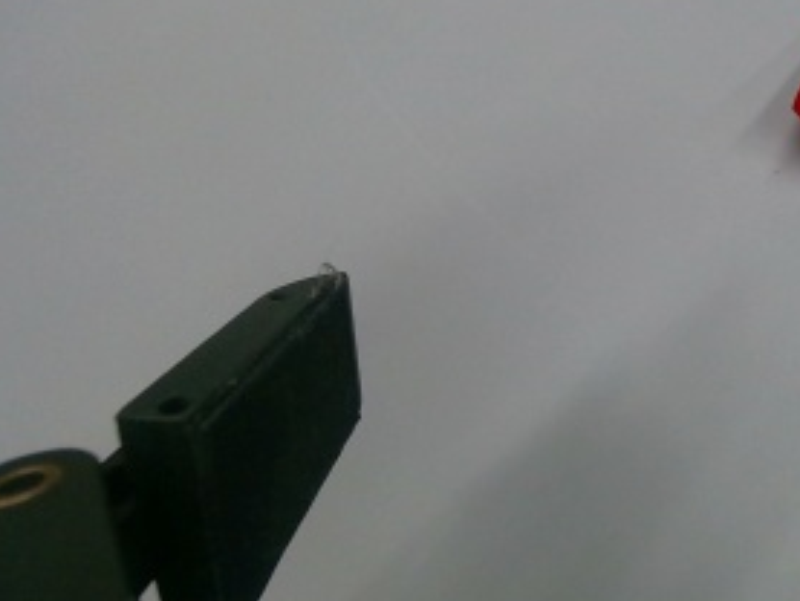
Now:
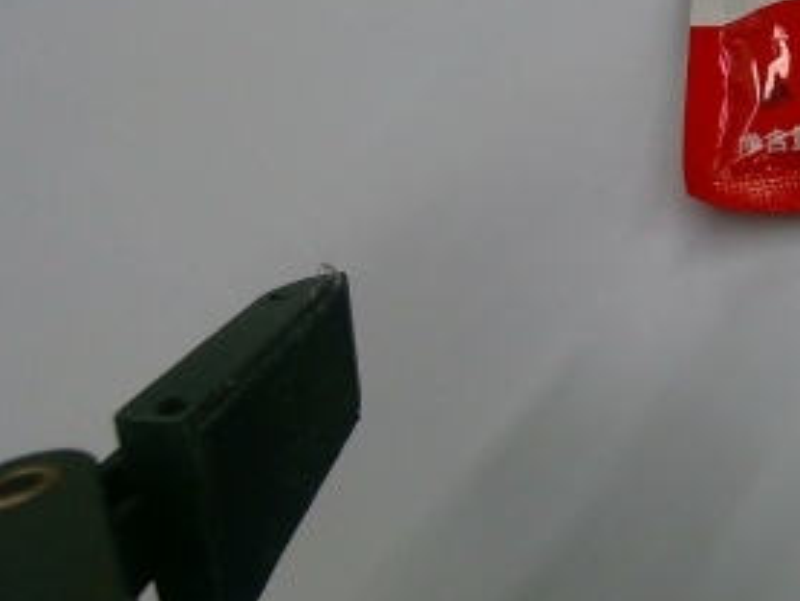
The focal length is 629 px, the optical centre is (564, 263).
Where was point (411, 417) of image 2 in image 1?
[536, 363]
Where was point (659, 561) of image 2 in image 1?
[767, 507]
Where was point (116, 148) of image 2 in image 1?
[252, 103]
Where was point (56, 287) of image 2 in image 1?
[195, 218]
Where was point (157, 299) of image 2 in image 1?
[292, 238]
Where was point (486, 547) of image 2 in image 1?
[607, 481]
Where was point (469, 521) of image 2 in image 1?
[590, 457]
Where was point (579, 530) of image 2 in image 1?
[692, 473]
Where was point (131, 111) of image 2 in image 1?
[266, 71]
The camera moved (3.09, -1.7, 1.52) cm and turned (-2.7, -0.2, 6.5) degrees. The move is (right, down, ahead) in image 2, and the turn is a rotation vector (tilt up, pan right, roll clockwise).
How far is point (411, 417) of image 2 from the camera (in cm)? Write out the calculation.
In image 1: (536, 363)
Lens distortion: small
Without the rotation = (536, 363) rotated by (2.7, 0.2, -6.5) degrees = (548, 335)
Disparity in x = 548 - 411 = 137 px
Pixels from centre = 548 - 564 = -16 px
Depth = (focal length * move right - pixels from centre * move ahead) / disparity = (629 * 3.09 - (-16) * 1.52) / 137 = (1943.61 - (-24.32)) / 137 = 1967.93 / 137 = 14.4 cm
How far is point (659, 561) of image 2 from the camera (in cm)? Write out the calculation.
In image 1: (767, 507)
Lens distortion: small
Without the rotation = (767, 507) rotated by (2.7, 0.2, -6.5) degrees = (790, 450)
Disparity in x = 790 - 659 = 131 px
Pixels from centre = 790 - 564 = 226 px
Depth = (focal length * move right - pixels from centre * move ahead) / disparity = (629 * 3.09 - 226 * 1.52) / 131 = (1943.61 - 343.52) / 131 = 1600.09 / 131 = 12.2 cm
